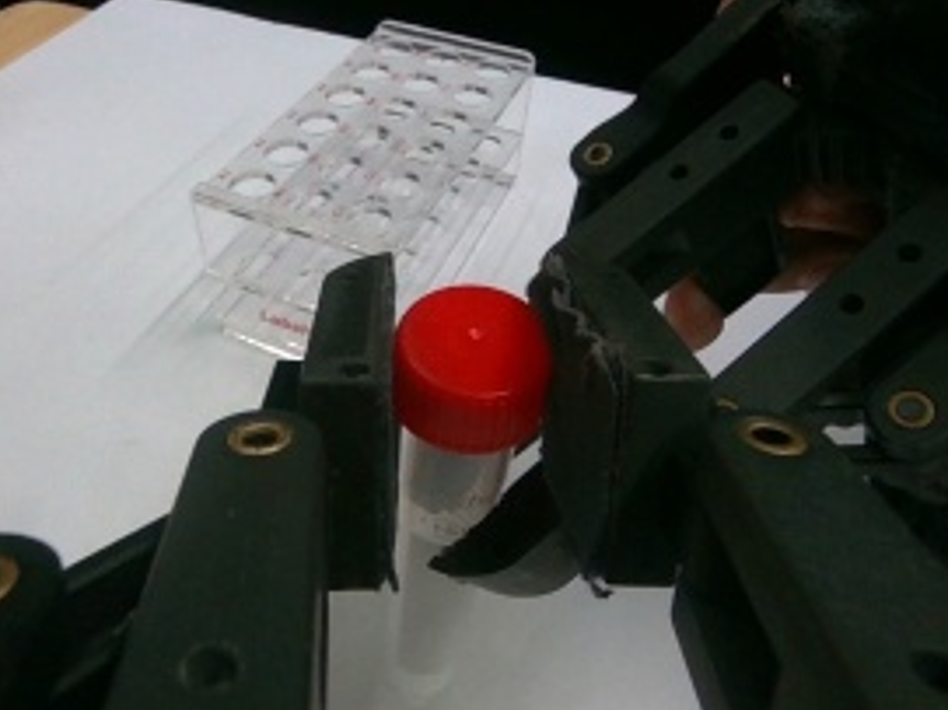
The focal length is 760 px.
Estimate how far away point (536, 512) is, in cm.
11.3
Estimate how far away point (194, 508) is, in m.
0.061
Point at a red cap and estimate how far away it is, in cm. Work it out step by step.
Position in the image: (474, 365)
Opposite edges: (474, 288), (474, 452)
Size in the image = 452 - 288 = 164 px
Physical size: about 2.2 cm
Depth = focal length * physical size / size in the image = 760 * 2.2 / 164 = 10.2 cm
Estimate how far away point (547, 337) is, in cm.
10.0
